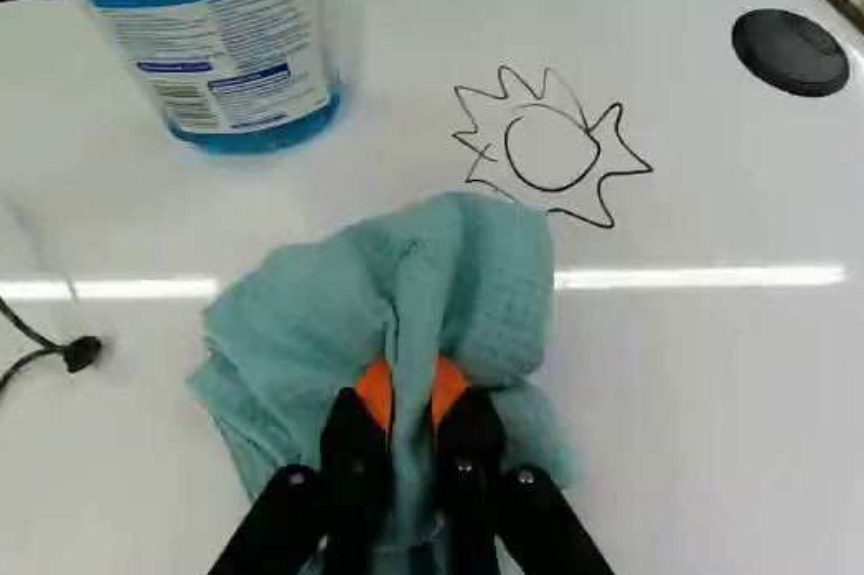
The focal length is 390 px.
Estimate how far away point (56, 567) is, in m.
0.184
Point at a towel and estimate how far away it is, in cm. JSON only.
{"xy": [449, 274], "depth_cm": 15.8}
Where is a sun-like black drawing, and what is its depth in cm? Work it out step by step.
Location: (551, 158)
Edge pixels: (462, 106), (632, 174)
Apparent span = sqrt((632 - 462)**2 + (174 - 106)**2) = 183 px
Physical span ~ 12.1 cm
Depth = focal length * physical span / apparent span = 390 * 12.1 / 183 = 25.8 cm
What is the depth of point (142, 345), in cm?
21.9
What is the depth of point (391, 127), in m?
0.265
